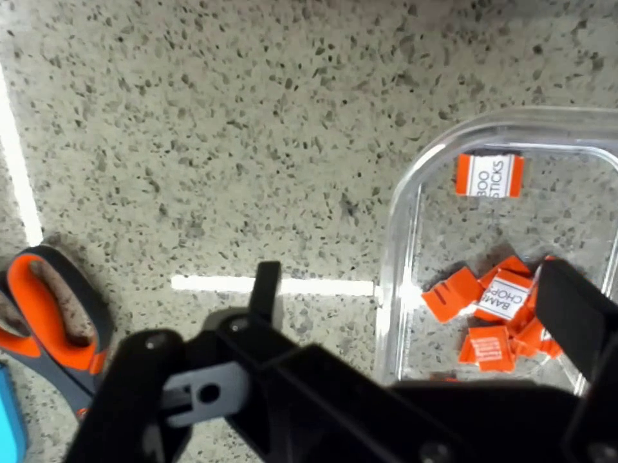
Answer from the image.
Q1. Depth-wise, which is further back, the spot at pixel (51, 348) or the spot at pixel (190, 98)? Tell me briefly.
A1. That's the spot at pixel (51, 348).

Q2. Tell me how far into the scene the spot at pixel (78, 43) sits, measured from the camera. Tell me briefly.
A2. Somewhere near 22.4 cm.

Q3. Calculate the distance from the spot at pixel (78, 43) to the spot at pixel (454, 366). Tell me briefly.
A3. About 24.9 cm, straight-line.

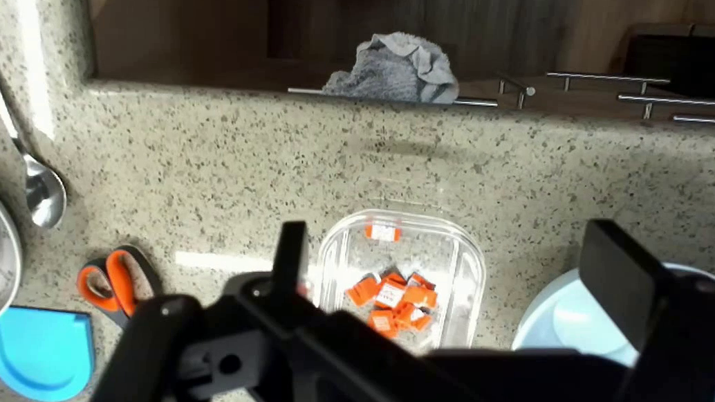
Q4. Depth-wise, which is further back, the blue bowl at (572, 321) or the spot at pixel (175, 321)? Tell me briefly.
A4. That's the blue bowl at (572, 321).

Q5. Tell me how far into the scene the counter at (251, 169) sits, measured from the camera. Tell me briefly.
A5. Somewhere near 43.2 cm.

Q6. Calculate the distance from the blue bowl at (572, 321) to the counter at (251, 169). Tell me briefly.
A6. About 28.8 cm, straight-line.

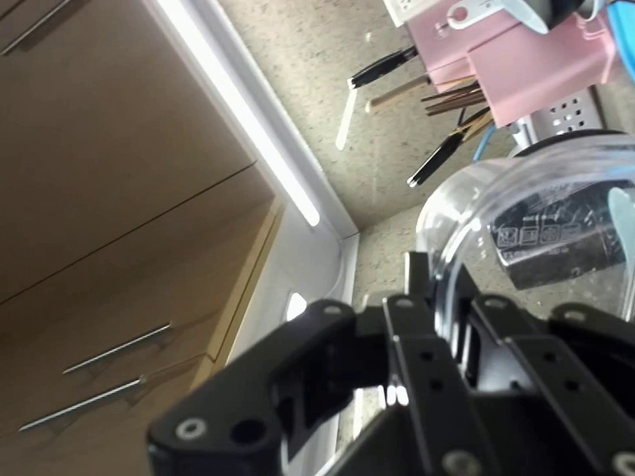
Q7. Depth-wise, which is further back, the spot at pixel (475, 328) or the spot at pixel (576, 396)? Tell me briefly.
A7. That's the spot at pixel (475, 328).

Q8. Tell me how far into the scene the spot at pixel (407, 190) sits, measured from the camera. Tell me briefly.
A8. Somewhere near 117.8 cm.

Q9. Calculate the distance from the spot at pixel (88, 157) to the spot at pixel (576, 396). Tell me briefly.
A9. About 97.0 cm, straight-line.

